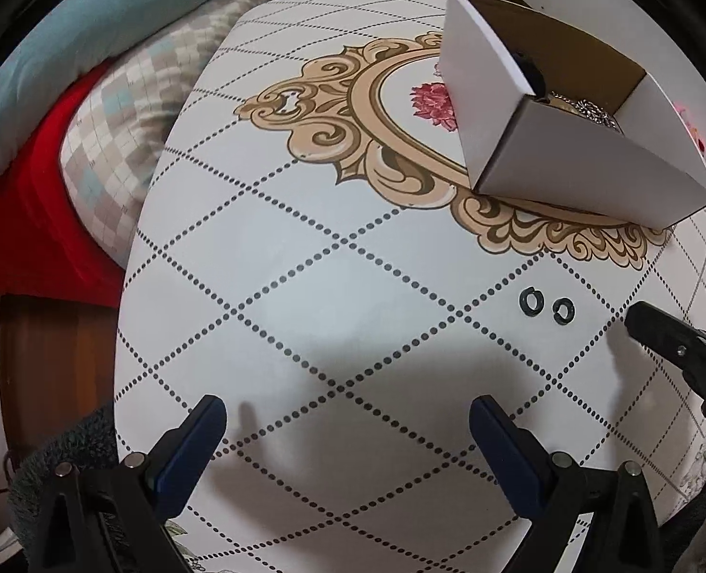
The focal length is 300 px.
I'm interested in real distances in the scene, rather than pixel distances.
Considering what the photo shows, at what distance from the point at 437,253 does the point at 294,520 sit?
0.15m

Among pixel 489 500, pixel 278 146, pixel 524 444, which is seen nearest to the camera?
pixel 524 444

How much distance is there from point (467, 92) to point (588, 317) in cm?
13.7

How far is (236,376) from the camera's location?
0.13 m

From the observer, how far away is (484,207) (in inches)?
5.51

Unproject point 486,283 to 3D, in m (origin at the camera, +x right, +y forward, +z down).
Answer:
(0.064, 0.131, -0.002)

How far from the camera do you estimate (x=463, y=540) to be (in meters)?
0.10

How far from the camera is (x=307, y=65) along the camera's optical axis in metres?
0.17

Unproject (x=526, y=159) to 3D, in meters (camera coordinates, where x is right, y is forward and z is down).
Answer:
(0.076, 0.105, -0.058)

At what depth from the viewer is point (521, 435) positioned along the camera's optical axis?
0.07 metres

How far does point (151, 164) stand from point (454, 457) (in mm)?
297

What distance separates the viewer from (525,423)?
0.12m

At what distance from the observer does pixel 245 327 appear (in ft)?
0.44

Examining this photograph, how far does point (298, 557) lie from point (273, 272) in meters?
0.15

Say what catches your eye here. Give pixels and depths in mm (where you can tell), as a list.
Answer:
- checked cushion (123, 143): 171 mm
- white diamond-patterned table (325, 292): 135 mm
- box (580, 163): 97 mm
- blue pillow (56, 76)

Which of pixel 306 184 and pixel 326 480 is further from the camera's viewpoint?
pixel 306 184

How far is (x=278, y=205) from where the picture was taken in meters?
0.15

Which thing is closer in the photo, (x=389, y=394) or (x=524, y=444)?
(x=524, y=444)
